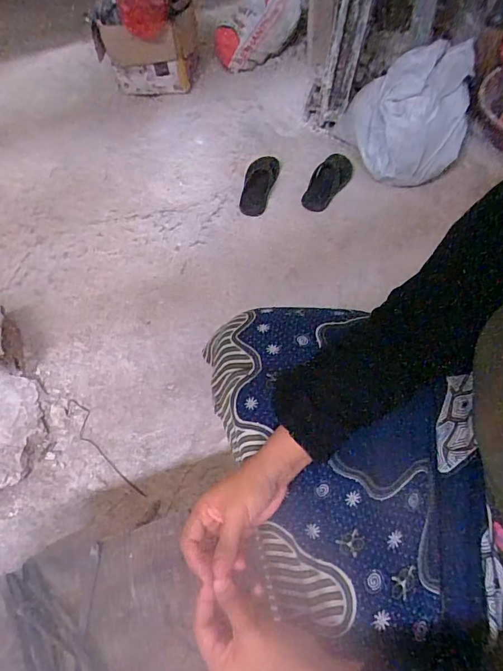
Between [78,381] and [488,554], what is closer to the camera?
[488,554]

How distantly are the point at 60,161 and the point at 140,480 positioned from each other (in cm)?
142.4

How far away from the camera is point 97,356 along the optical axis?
134.9cm

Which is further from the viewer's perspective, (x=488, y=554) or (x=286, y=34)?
(x=286, y=34)

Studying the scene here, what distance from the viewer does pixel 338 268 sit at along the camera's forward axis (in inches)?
52.89

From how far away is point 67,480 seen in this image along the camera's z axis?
46.52 inches

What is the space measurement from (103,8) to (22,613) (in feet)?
6.459

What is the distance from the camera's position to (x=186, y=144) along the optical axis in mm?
1689

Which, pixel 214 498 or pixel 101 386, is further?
pixel 101 386

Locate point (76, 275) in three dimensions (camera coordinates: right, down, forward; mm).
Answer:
(-605, -206, 1499)

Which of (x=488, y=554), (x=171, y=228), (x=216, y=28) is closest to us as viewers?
(x=488, y=554)

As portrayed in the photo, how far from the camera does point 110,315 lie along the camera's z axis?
4.634 ft

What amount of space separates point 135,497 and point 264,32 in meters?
1.748

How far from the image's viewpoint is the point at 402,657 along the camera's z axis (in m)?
0.374

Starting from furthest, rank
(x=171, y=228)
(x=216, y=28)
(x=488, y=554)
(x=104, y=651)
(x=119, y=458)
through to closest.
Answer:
1. (x=216, y=28)
2. (x=171, y=228)
3. (x=119, y=458)
4. (x=104, y=651)
5. (x=488, y=554)

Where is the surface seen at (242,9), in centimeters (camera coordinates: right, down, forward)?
(-3.6, -125.6, 166.6)

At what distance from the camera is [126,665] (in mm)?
522

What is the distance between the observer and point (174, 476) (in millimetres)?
1169

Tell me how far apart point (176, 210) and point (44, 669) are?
1373 mm

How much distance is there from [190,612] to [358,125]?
55.71 inches

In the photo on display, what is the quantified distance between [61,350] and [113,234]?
47.8 cm

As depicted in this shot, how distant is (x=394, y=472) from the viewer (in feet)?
1.489

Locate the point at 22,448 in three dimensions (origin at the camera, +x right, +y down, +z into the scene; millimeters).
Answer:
(-629, 310, 1186)
